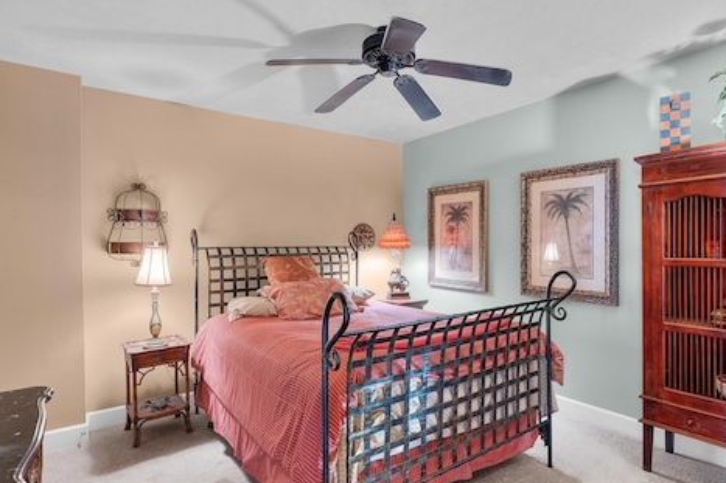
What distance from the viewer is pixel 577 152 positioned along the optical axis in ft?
11.6

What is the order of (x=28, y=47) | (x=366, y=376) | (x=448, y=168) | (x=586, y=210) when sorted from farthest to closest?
1. (x=448, y=168)
2. (x=586, y=210)
3. (x=28, y=47)
4. (x=366, y=376)

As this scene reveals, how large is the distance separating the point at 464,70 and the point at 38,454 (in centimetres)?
248

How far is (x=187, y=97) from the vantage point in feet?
12.4

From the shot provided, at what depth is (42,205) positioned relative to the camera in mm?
3254

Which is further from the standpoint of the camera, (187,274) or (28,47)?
(187,274)

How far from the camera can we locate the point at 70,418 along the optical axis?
3322 millimetres

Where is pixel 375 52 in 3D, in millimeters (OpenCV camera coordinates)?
(74, -1027, 2318)

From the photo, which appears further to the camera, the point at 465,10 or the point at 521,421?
the point at 521,421

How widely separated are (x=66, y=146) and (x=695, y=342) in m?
4.53

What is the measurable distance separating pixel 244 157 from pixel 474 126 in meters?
2.39

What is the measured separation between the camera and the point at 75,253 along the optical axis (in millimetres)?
3363

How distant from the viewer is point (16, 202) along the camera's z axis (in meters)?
3.17

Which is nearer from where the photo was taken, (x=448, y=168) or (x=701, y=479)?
(x=701, y=479)

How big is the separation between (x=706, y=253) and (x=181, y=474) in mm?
3534

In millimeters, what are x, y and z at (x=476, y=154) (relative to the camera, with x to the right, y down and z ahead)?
(1211, -921, 4463)

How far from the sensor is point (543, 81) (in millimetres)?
3324

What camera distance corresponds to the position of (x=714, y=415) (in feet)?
7.61

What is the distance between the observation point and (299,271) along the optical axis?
162 inches

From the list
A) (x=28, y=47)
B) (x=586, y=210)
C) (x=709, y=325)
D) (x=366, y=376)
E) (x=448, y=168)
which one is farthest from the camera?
(x=448, y=168)

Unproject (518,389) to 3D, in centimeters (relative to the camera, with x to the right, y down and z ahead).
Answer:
(99, 94, 266)

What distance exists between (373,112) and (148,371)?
308 centimetres

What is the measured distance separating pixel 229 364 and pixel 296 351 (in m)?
0.76
